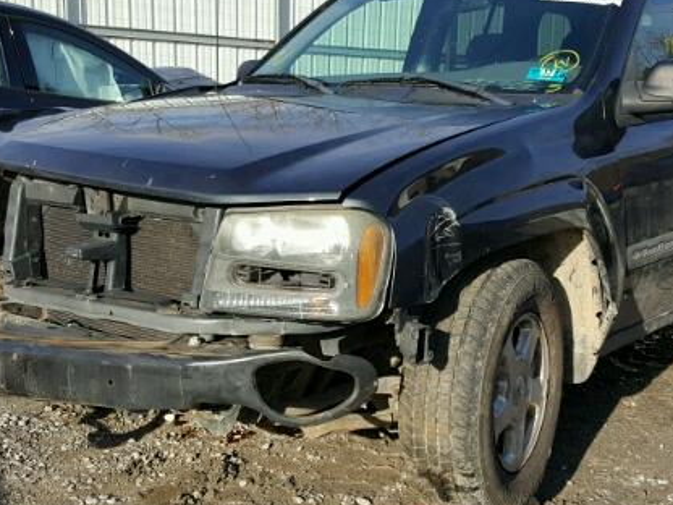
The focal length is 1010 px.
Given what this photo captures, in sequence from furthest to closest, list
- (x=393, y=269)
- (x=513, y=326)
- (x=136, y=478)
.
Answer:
(x=136, y=478) > (x=513, y=326) > (x=393, y=269)

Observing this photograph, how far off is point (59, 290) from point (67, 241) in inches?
6.0

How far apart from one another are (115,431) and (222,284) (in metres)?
1.56

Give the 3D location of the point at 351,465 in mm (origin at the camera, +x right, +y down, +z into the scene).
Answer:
(60, 809, 3855)

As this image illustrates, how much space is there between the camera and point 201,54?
14921 millimetres

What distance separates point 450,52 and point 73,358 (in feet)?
6.67

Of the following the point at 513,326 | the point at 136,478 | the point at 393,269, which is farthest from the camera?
the point at 136,478

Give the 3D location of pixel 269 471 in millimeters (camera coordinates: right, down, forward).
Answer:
(-249, 817, 3798)

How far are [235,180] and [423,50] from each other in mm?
1718

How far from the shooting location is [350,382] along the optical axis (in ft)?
9.92

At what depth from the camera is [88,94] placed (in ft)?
23.2

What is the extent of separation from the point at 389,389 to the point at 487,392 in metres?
0.30

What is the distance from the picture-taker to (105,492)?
3.62 meters

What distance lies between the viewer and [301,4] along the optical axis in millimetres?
16114

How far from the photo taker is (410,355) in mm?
2752

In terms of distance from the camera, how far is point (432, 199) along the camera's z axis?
2747 mm

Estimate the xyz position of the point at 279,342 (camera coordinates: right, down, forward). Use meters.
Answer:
(-0.15, 0.24, 2.75)

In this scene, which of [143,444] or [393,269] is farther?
[143,444]

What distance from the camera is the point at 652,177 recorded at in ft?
12.3

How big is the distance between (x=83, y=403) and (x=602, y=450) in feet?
7.08

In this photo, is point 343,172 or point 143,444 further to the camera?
point 143,444

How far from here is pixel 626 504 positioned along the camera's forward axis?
359 cm
